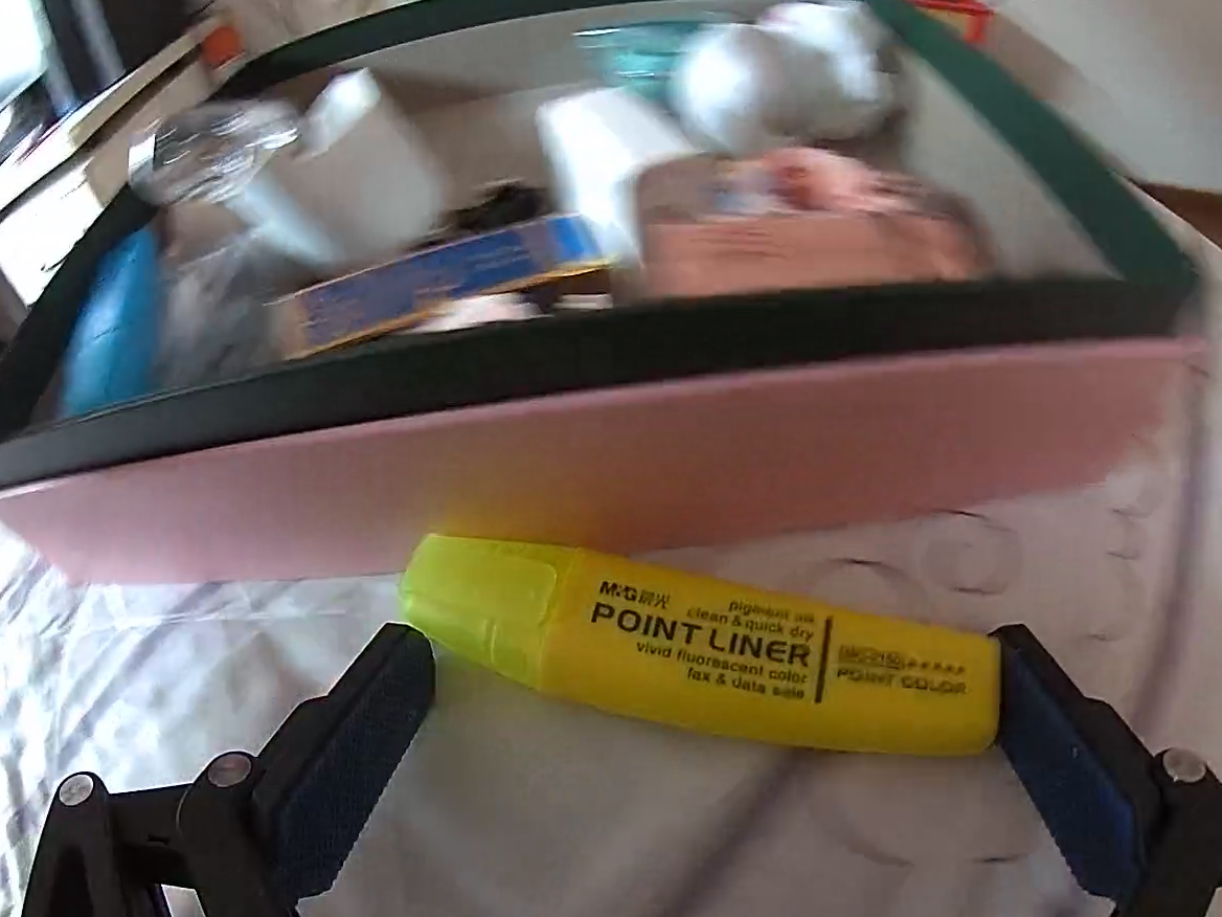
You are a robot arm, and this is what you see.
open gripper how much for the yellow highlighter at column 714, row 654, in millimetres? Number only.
24
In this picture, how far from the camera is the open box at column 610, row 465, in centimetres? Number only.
10.0
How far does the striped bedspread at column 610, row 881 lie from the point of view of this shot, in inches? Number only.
3.4
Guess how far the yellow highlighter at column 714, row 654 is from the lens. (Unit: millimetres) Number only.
95
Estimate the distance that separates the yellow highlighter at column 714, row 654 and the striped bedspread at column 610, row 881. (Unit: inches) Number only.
1.7
